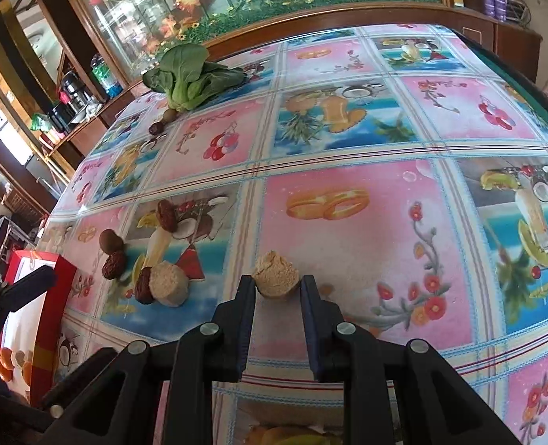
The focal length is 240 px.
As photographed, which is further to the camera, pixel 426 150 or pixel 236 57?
pixel 236 57

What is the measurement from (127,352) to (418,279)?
130mm

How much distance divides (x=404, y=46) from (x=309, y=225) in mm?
331

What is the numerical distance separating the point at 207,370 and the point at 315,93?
260 millimetres

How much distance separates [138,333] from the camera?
0.455ft

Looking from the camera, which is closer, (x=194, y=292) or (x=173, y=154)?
(x=194, y=292)

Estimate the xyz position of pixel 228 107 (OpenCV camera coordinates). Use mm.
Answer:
(-57, -143, 277)

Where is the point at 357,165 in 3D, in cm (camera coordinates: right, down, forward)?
(5.8, -3.9, 15.9)

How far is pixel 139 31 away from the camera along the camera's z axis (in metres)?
0.829

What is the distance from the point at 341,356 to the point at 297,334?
0.046 m

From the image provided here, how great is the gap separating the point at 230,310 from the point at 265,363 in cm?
4.1

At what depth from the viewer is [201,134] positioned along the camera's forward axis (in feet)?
0.841

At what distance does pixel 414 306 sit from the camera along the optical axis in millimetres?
99

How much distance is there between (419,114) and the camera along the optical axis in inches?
6.71

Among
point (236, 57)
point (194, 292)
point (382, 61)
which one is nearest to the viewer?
point (194, 292)

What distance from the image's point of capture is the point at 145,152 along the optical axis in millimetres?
294

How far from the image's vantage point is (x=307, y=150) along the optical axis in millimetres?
183

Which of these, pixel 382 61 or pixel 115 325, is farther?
pixel 382 61

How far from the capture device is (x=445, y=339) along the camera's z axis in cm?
8.4

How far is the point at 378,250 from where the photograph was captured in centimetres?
12.2

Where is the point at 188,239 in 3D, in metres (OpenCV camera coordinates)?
(-0.063, 0.013, 0.171)

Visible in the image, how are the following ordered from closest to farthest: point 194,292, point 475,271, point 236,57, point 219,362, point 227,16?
point 219,362, point 475,271, point 194,292, point 236,57, point 227,16

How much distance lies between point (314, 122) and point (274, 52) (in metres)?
0.248
